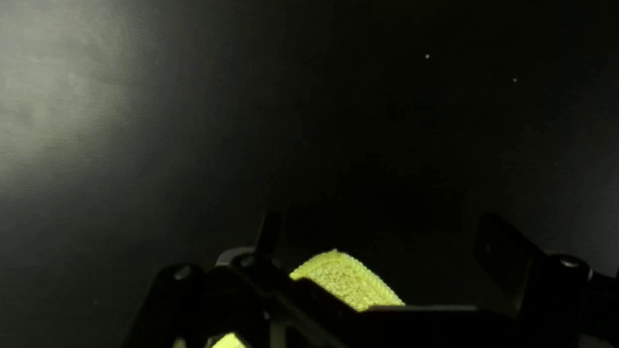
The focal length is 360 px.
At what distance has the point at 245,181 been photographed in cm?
16.8

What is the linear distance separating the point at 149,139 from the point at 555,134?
0.591 ft

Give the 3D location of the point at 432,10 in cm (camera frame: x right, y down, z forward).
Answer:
(5.1, -6.7, 15.0)

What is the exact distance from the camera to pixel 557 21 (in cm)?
15.1

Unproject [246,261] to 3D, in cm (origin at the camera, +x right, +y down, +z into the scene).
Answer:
(-2.0, 2.7, 11.4)

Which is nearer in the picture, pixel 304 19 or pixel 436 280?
pixel 304 19

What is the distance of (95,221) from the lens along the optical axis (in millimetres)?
172

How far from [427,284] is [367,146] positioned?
7.7 cm

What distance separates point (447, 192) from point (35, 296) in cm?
20.8

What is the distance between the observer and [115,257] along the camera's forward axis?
0.580ft

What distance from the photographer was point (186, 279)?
10.4 cm

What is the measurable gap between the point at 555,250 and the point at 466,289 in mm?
46

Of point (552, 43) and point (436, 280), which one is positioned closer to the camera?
point (552, 43)

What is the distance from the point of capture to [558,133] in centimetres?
16.2

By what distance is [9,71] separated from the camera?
155 mm

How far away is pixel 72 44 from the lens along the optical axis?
15.2 cm

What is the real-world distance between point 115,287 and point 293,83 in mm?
133

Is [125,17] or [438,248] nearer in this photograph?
[125,17]

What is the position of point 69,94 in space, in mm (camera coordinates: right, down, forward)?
(-103, -34, 158)

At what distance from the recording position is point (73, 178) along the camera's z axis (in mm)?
167

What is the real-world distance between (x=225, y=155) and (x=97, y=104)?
5.9 cm
